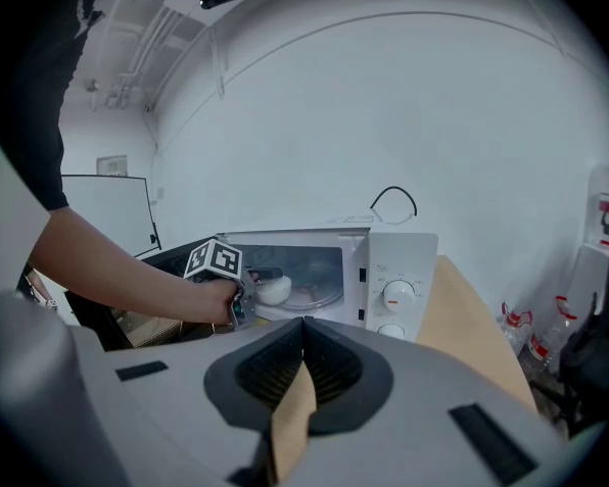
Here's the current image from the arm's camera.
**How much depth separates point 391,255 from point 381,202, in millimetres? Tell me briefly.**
The front-to-back separation from point 391,255 back to point 381,202 is 485mm.

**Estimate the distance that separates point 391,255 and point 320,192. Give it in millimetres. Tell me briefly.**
The distance separating point 391,255 and point 320,192 is roughly 654mm.

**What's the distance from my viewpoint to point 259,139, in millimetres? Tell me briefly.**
Relative to the camera, point 259,139 sits at a depth of 798mm.

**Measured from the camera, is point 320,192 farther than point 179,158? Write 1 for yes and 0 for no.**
0

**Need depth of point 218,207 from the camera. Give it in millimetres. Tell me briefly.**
Seen from the camera, point 218,207 lies at a depth of 1125mm.

